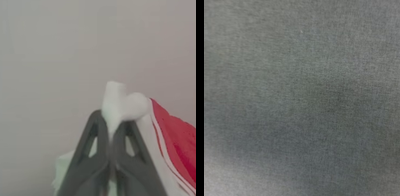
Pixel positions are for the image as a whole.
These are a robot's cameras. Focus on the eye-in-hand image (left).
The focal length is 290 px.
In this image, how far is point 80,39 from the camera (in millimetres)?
249

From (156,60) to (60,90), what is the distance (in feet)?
0.30

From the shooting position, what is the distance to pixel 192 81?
0.941 ft

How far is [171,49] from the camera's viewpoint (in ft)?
0.85

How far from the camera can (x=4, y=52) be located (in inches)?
9.85

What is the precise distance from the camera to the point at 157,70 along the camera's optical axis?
26.8cm

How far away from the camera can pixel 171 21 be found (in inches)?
9.54

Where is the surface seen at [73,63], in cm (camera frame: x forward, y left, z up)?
(26.1, 2.1, 3.1)

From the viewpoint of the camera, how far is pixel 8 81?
0.871ft

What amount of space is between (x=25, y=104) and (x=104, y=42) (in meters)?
0.10

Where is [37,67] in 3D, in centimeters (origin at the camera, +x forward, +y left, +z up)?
(26.2, 5.3, 2.7)

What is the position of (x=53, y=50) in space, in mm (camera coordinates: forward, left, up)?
(253, 38, 41)

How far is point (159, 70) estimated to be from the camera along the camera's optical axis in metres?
0.27

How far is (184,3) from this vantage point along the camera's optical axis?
236mm
